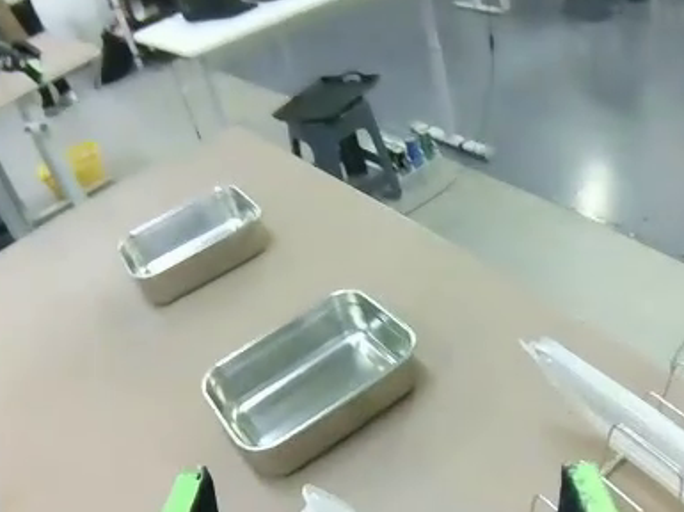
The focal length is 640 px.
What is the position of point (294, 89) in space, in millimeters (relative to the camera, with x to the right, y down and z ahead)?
(-283, -983, 3722)

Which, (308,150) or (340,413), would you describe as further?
(308,150)

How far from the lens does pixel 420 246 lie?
76.5cm

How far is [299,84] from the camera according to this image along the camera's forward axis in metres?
3.77

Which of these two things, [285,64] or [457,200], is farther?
[285,64]

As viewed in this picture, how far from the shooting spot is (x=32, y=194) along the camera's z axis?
322.2 centimetres

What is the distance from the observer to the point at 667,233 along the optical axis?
79.59 inches

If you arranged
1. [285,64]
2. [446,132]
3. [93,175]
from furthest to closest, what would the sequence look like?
[285,64], [93,175], [446,132]

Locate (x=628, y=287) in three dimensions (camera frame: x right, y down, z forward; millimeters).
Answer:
(897, 92, 1888)

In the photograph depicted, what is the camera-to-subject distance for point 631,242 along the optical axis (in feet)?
6.70

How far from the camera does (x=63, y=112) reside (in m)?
4.58

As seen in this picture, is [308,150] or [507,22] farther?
[507,22]

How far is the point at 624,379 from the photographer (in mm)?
533

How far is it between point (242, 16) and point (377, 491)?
5.505 feet

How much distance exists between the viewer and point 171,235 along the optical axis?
0.88m

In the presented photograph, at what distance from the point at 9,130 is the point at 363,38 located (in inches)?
99.37

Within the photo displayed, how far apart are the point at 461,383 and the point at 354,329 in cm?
12.6

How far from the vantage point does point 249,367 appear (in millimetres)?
608

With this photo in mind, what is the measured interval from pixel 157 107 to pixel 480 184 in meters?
2.39

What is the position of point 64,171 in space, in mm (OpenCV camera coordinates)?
(-1076, -335, 2338)

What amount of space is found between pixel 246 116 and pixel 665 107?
87.42 inches

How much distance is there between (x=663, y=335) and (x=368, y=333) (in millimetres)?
1382

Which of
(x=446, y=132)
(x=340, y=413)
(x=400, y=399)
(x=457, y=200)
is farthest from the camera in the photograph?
(x=446, y=132)
